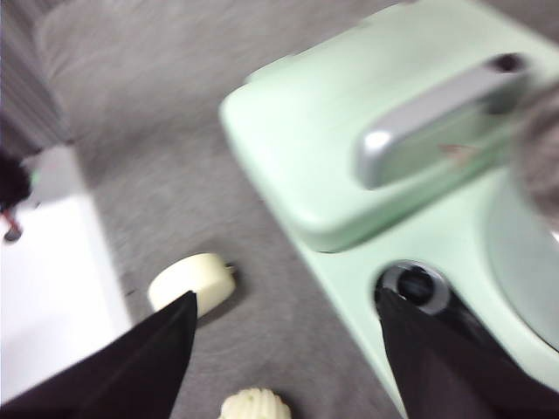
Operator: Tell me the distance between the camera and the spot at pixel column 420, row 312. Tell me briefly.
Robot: About 103 millimeters.
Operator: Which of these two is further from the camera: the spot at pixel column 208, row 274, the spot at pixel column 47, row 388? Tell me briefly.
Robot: The spot at pixel column 208, row 274 lies farther out.
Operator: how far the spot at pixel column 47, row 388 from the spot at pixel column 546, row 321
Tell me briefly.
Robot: Best guess: 233 millimeters.
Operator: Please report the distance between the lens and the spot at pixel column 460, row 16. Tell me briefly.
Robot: Estimated at 338 millimeters.
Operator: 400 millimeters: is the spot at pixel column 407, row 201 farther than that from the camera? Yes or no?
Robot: no
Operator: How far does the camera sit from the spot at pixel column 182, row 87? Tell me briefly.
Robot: Roughly 480 millimeters from the viewpoint.
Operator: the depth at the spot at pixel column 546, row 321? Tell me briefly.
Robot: 213 millimeters, roughly.
